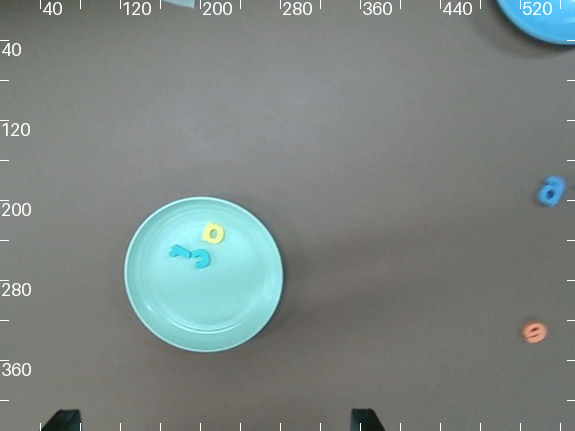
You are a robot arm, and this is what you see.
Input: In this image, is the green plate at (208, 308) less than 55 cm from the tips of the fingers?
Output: yes
